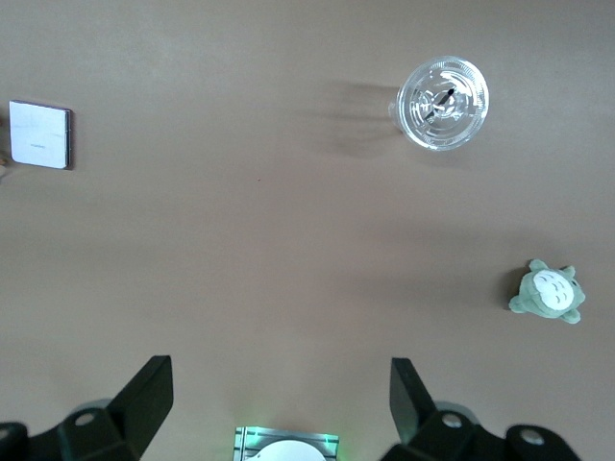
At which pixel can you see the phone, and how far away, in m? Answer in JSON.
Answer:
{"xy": [40, 133], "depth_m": 0.522}

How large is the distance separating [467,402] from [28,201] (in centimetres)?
82.2

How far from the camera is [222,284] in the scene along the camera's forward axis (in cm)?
61.2

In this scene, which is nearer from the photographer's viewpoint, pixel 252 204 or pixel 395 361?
pixel 395 361

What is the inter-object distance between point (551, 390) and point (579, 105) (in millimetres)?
502

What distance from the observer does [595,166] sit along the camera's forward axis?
567mm

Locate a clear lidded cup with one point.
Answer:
[443,103]

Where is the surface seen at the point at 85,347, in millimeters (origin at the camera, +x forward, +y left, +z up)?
(641, 391, -201)

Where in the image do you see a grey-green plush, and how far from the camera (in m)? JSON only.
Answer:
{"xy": [546, 291], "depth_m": 0.559}

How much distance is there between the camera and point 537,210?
1.921ft

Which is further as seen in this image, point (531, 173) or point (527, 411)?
point (527, 411)

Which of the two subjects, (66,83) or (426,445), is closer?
(426,445)

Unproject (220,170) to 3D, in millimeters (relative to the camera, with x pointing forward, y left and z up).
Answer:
(559, 134, 93)

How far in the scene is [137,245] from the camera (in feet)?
1.94

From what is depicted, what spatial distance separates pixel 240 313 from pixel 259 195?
206 mm

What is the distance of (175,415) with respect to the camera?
685mm

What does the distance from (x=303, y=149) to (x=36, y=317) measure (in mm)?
531

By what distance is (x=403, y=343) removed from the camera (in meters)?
0.65

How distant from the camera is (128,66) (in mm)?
517

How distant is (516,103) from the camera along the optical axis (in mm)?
539
